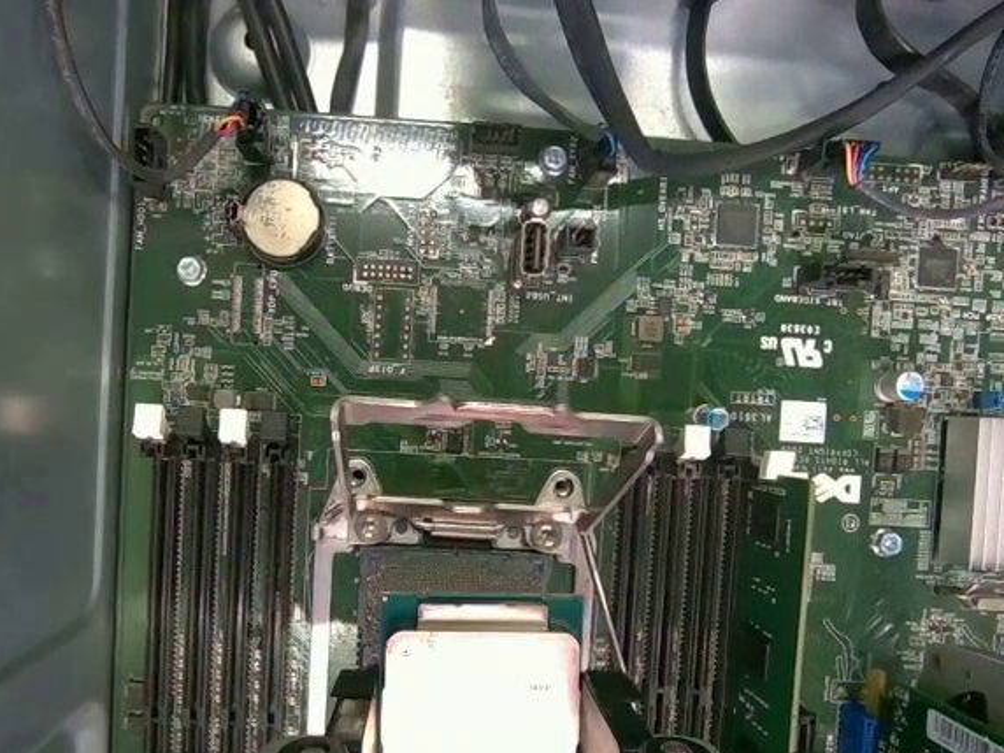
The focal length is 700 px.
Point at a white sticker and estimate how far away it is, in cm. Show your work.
Pixel: (803, 420)
Endpoints: (780, 422), (825, 422)
Apparent size = 825 - 780 = 45 px
Actual size ≈ 1.3 cm
Depth = focal length * actual size / apparent size = 700 * 1.3 / 45 = 20.2 cm
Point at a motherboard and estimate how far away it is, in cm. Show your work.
Pixel: (474, 329)
Endpoints: (127, 444), (990, 444)
Apparent size = 990 - 127 = 863 px
Actual size ≈ 23.0 cm
Depth = focal length * actual size / apparent size = 700 * 23.0 / 863 = 18.7 cm
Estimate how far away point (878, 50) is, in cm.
18.1
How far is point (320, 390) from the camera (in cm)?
18.7
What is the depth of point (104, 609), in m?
0.182
